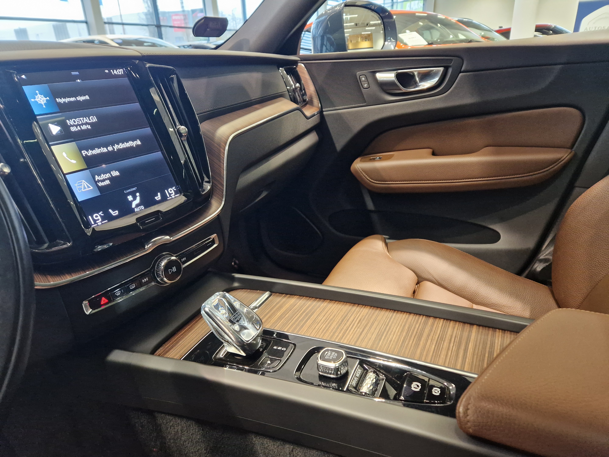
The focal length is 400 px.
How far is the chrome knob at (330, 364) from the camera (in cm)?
42.4
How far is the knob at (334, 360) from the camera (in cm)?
42.4
